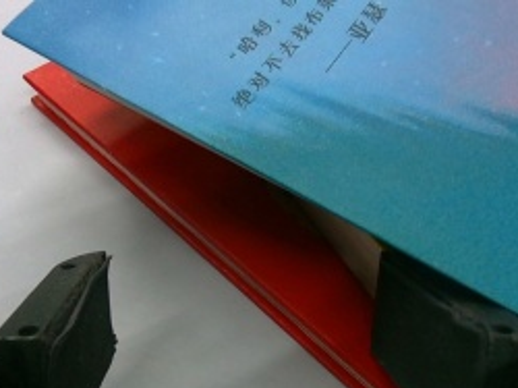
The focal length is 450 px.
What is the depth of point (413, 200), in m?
0.09
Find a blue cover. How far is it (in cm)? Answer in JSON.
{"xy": [442, 135], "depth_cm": 9.4}
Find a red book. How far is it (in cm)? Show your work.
Pixel: (216, 198)
Edges: (256, 303), (317, 235)
Size in pixels = √((317 − 256)² + (303 − 235)²) = 91 px
Physical size ≈ 2.5 cm
Distance = focal length × physical size / size in pixels = 450 × 2.5 / 91 = 12.4 cm
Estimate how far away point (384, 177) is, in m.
0.09
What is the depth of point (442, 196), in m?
0.09
